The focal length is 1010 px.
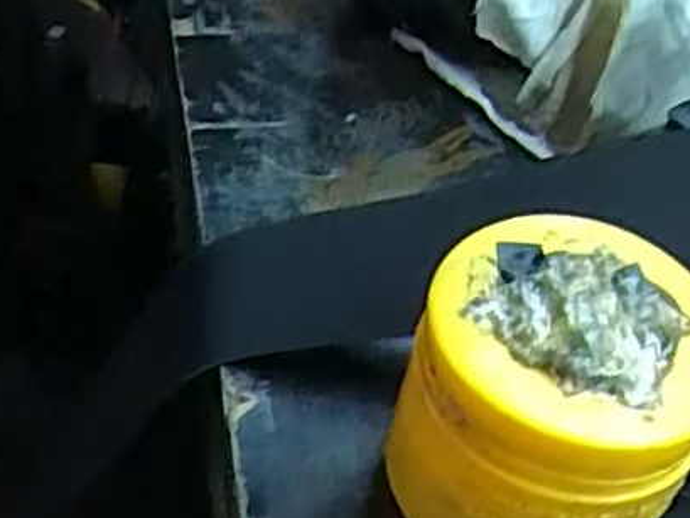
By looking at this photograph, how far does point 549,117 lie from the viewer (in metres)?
0.502

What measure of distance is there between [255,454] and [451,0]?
0.252m

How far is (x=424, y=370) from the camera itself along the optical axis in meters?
0.312

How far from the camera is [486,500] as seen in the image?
303 millimetres

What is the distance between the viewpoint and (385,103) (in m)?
0.512

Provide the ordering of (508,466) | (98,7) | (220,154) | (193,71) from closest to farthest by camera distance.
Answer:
(508,466), (220,154), (193,71), (98,7)

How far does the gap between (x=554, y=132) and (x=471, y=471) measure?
9.68 inches

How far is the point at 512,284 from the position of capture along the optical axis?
310 mm

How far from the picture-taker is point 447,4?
19.88 inches

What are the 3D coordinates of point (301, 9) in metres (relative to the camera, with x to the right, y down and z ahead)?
(-0.025, -0.139, 0.571)

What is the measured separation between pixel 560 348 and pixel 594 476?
0.122ft

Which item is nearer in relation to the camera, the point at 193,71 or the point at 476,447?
the point at 476,447

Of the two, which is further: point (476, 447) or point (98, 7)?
point (98, 7)

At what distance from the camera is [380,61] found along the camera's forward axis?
0.543 m

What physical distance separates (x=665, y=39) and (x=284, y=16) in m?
0.205

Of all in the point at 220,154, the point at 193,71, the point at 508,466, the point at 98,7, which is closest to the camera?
the point at 508,466

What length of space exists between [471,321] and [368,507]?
9.6cm

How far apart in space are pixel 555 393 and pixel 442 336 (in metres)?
0.036

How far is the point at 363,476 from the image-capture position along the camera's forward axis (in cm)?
36.9

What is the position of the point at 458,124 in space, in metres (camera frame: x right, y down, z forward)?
(0.057, -0.067, 0.513)

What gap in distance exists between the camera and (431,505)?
1.067 ft

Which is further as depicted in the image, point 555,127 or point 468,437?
point 555,127

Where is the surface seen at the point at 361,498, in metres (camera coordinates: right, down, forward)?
(0.006, 0.087, 0.364)
